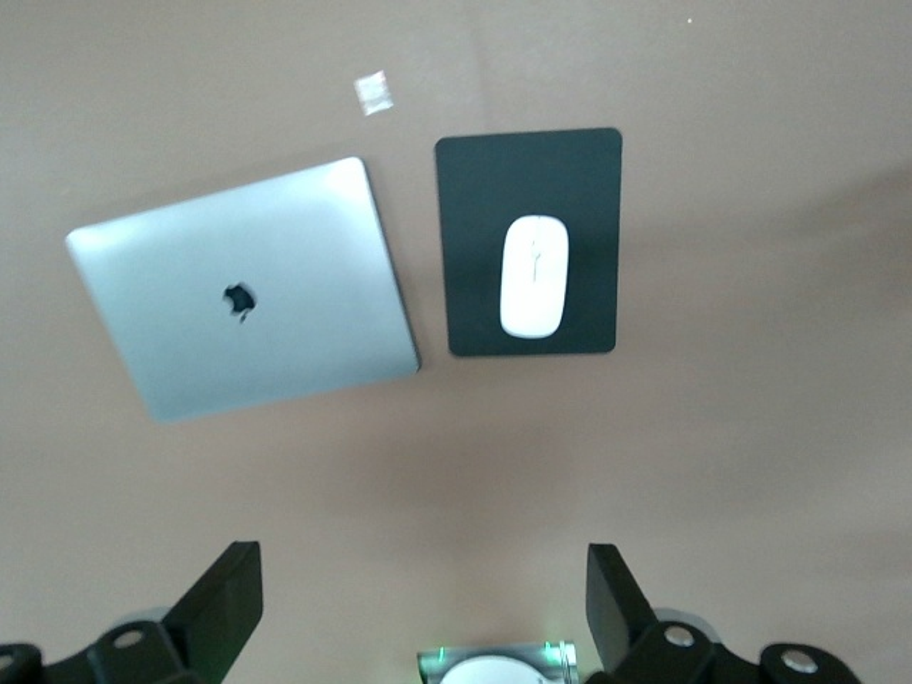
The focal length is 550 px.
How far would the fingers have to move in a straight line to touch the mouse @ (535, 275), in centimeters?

Around 38.1 centimeters.

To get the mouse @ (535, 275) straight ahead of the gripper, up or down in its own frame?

Up.

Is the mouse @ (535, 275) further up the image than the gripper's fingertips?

Yes.

